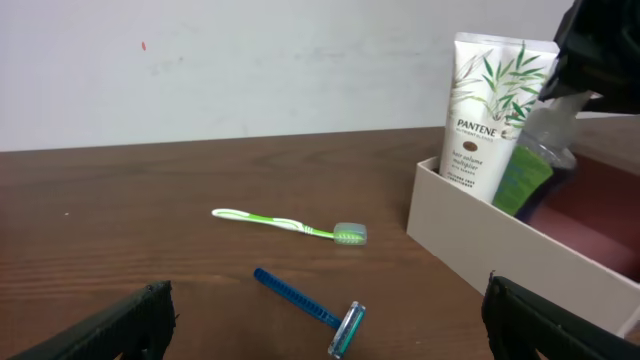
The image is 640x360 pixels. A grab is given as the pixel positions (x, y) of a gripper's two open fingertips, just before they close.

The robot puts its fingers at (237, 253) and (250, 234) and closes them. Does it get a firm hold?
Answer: No

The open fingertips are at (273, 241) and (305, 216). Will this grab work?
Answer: Yes

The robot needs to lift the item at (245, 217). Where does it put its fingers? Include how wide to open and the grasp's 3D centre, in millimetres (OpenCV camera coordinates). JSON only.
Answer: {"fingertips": [[289, 244], [301, 215]], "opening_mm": 54, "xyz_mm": [-31, 56, 378]}

